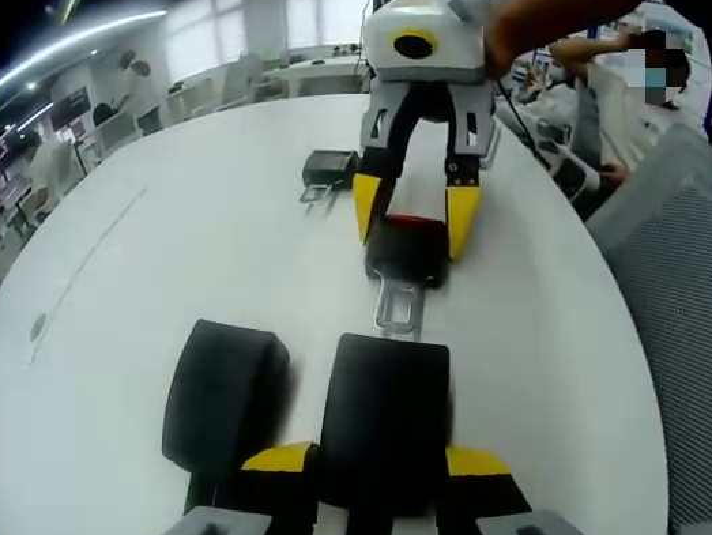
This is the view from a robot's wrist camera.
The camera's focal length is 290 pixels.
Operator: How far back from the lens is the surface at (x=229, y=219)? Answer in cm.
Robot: 25.4 centimetres
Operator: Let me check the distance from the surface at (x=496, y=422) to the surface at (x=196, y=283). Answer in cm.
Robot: 22.0 centimetres
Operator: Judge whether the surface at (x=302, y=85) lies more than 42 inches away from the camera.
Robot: yep
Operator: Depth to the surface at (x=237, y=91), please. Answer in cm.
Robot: 269.4 centimetres
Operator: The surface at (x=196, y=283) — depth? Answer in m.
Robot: 0.197 metres
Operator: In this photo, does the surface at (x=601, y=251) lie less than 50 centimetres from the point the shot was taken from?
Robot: yep
